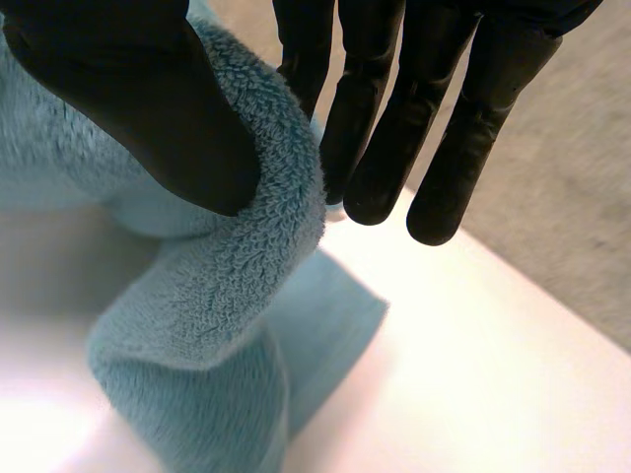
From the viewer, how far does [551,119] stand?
22.79 inches

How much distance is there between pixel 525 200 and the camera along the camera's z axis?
62.2cm

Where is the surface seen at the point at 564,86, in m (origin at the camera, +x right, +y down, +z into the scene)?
(0.369, -0.215, 0.562)

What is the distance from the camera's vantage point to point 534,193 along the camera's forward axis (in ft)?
2.009

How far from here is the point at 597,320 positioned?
594 millimetres

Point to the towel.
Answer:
[228, 326]

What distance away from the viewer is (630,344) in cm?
58.1

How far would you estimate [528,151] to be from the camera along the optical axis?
60.4cm

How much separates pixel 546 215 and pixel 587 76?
0.206m

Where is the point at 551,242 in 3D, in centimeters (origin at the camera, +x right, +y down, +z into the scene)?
(38.1, 1.5, 61.3)

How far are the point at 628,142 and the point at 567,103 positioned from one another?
0.314 ft

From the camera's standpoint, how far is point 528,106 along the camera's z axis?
1.941 feet

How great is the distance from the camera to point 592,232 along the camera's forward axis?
580 mm

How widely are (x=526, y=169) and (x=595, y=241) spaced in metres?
0.147

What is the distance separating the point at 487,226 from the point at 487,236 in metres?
0.019
